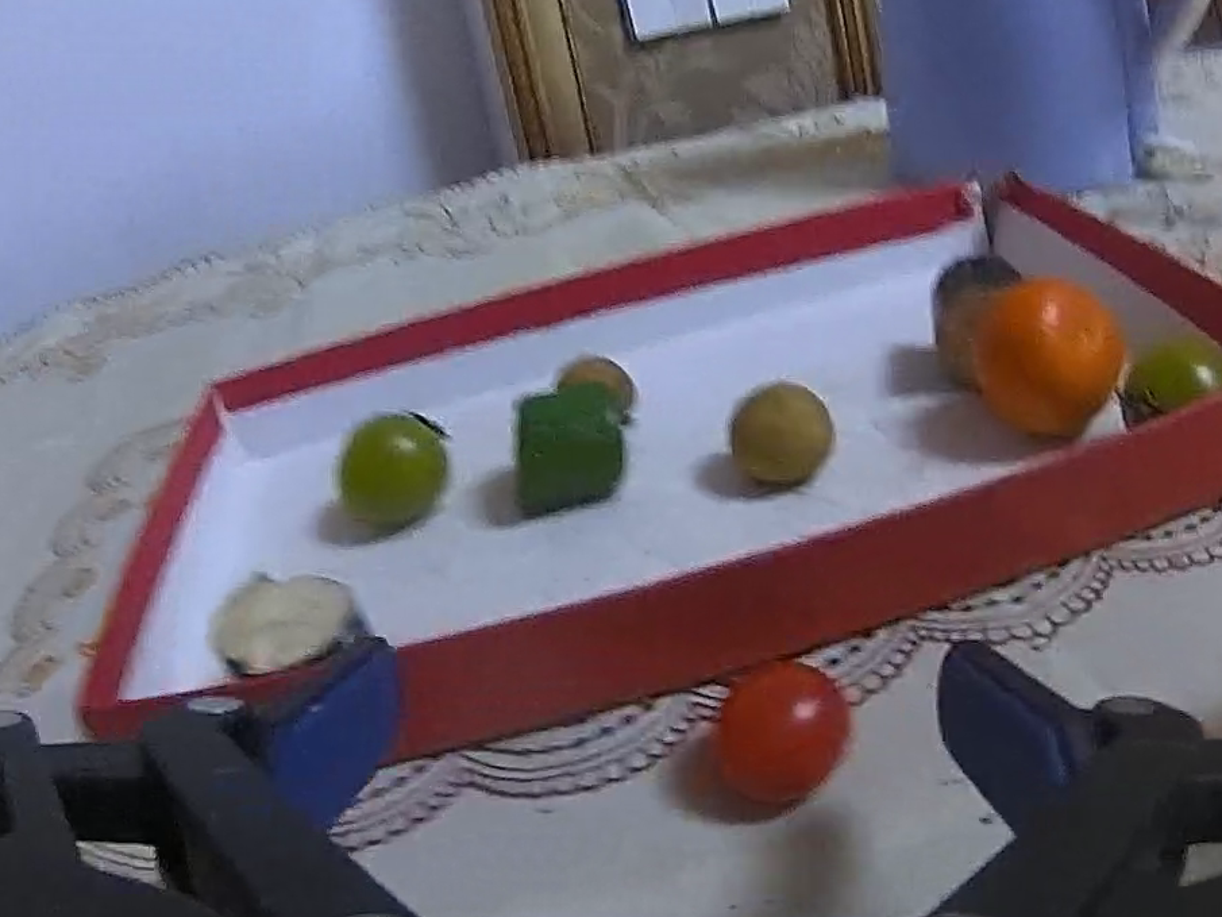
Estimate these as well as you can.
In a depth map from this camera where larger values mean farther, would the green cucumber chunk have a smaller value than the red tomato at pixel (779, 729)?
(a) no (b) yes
a
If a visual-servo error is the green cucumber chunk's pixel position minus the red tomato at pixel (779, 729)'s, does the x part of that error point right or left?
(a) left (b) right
a
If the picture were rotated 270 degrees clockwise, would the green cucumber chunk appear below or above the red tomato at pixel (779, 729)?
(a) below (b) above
a
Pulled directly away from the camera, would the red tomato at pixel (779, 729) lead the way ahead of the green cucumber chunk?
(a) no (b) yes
a
